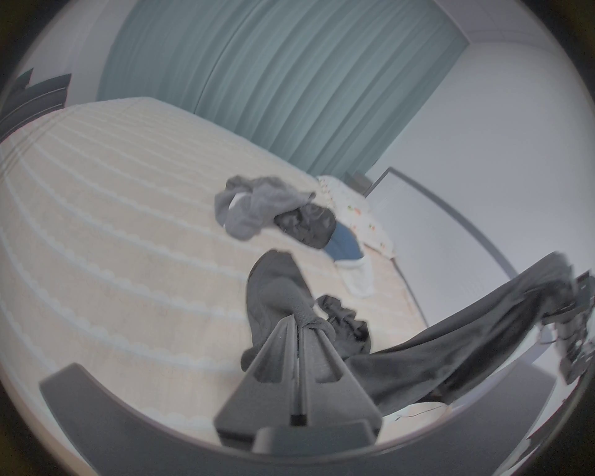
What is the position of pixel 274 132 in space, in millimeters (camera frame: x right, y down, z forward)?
(-191, -922, 1244)

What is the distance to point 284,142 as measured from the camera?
4.292ft

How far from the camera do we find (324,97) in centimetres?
106.6

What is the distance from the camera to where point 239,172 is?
22.18 inches

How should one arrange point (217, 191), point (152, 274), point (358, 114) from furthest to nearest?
point (358, 114) > point (217, 191) > point (152, 274)

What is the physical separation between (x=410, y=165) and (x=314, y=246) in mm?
1118

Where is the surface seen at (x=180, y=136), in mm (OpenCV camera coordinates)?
(-481, -419, 508)

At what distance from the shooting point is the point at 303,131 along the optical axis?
1254mm

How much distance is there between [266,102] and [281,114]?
0.541 feet

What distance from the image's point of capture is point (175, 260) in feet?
0.737

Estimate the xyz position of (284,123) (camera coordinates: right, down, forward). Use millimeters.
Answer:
(-103, -982, 1203)

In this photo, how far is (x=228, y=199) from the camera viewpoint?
362 millimetres

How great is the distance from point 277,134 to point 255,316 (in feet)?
4.806

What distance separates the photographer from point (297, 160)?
1426 mm

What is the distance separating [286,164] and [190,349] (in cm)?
112.8

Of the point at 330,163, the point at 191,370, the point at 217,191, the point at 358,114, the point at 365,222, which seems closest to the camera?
the point at 191,370

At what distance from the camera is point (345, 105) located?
110.1cm

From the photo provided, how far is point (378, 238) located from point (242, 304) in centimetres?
75.8

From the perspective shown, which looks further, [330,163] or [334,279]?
[330,163]

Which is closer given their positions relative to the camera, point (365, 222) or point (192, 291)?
point (192, 291)

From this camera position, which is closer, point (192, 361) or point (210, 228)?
point (192, 361)

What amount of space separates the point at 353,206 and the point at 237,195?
603mm

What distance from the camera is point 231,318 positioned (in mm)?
221
